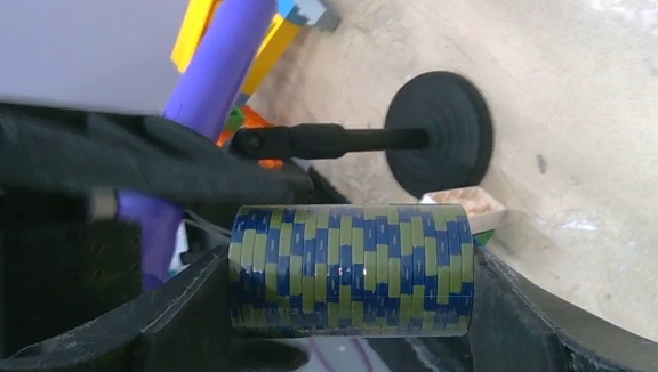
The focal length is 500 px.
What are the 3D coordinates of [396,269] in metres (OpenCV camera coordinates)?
(0.018, 0.022, 0.130)

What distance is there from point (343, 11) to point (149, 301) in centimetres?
45.2

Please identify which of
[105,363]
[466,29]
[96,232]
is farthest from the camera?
[466,29]

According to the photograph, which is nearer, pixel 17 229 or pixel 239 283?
pixel 239 283

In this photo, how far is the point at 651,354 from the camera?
70 millimetres

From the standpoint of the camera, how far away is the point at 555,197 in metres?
0.338

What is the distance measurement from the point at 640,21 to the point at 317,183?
33.6cm

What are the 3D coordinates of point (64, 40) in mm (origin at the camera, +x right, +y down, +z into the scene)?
(-305, -168, 592)

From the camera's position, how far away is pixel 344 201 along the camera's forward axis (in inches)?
20.31

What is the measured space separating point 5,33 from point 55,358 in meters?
0.611

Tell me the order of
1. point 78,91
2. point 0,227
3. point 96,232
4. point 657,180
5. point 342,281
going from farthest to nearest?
1. point 78,91
2. point 657,180
3. point 96,232
4. point 0,227
5. point 342,281

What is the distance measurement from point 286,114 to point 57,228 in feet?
1.467

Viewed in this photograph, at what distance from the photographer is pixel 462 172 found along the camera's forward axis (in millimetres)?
383

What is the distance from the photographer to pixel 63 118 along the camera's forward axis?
136mm

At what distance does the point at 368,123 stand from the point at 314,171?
9.4 cm

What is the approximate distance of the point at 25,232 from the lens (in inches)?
6.16

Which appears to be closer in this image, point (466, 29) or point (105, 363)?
point (105, 363)

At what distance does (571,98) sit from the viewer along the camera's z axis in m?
0.325

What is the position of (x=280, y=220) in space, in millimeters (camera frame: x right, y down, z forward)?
(-13, 10, 139)

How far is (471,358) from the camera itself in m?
0.402

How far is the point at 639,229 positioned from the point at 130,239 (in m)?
0.288

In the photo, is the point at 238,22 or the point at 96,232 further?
the point at 238,22

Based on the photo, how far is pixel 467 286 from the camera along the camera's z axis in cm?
13.0
